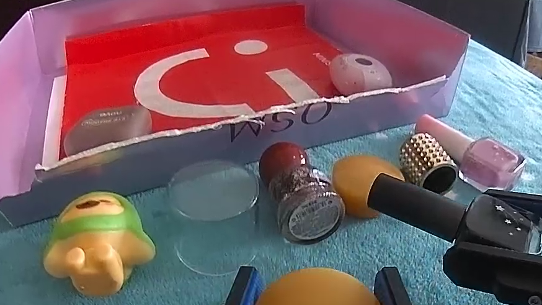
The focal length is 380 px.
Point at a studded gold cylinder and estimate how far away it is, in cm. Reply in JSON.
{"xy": [428, 161], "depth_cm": 19.6}
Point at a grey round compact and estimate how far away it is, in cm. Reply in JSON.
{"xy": [109, 123], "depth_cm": 18.9}
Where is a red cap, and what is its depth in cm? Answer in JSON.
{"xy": [282, 161], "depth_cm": 18.0}
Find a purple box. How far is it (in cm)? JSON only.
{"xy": [10, 64], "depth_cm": 19.3}
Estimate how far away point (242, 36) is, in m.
0.36
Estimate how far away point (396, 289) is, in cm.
10.2
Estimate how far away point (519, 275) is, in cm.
11.4
